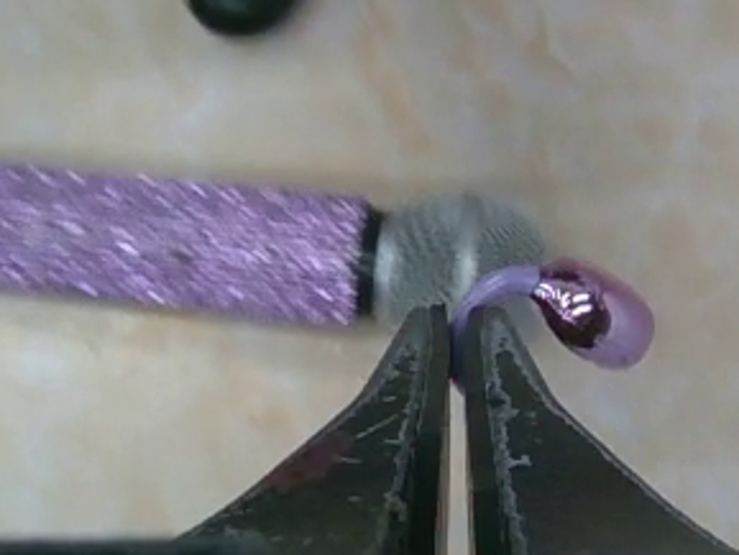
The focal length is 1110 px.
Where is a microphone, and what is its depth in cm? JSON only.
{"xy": [57, 231], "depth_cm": 32.4}
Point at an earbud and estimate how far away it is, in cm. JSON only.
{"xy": [599, 318], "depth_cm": 14.5}
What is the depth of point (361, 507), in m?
0.083
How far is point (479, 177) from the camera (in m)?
0.379
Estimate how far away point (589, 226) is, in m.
0.380
